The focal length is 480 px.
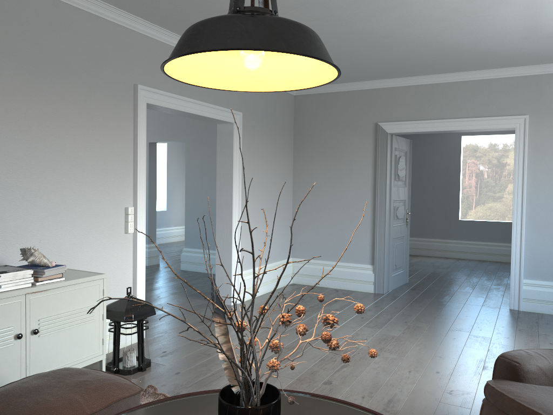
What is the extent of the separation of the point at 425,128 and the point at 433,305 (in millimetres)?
2131

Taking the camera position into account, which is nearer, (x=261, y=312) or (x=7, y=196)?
(x=261, y=312)

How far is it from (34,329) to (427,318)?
3.80 m

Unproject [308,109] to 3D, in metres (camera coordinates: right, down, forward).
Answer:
(0.45, -1.31, 6.64)

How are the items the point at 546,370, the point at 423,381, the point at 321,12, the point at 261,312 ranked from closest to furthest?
the point at 261,312 < the point at 546,370 < the point at 423,381 < the point at 321,12

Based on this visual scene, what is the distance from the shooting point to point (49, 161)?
337 cm

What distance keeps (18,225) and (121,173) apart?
97cm

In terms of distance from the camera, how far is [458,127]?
571 centimetres

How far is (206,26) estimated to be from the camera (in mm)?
1182

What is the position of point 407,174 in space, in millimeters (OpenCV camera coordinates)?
(1864, -421, 6815)

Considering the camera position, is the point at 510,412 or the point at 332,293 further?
the point at 332,293

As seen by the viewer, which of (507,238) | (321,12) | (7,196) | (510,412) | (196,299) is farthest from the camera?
(507,238)

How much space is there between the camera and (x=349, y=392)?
318 cm

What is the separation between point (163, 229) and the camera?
11293 millimetres

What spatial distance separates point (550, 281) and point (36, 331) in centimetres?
510

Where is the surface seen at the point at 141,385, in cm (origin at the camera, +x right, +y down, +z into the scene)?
(-91, 122, 323)

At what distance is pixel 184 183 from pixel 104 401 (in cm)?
1009

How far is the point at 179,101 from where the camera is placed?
4.54m

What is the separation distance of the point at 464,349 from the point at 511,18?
9.03 ft

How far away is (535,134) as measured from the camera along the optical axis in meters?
5.35

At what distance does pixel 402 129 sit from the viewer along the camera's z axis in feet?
19.8

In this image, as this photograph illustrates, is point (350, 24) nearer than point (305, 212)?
Yes

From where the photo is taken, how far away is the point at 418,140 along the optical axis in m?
9.89
